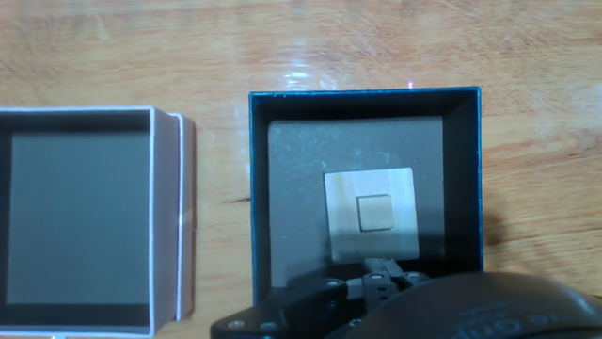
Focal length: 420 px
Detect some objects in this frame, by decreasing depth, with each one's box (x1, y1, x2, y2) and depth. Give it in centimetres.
- white box: [0, 106, 195, 337]; 34.3 cm
- blue box: [249, 87, 483, 302]; 34.1 cm
- square wooden block: [325, 168, 420, 264]; 27.3 cm

